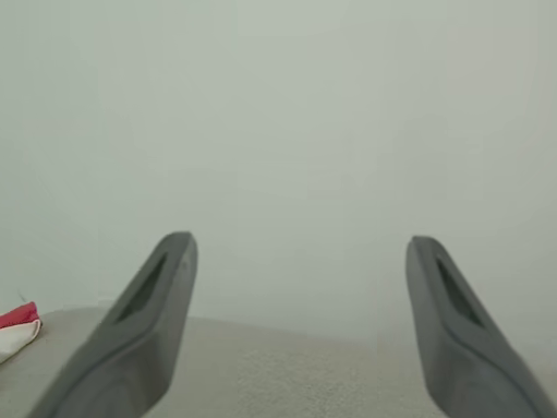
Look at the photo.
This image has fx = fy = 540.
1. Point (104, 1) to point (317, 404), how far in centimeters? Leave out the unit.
66.3
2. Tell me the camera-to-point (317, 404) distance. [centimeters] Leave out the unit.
36.8
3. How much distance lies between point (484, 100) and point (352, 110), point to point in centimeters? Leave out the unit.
15.6
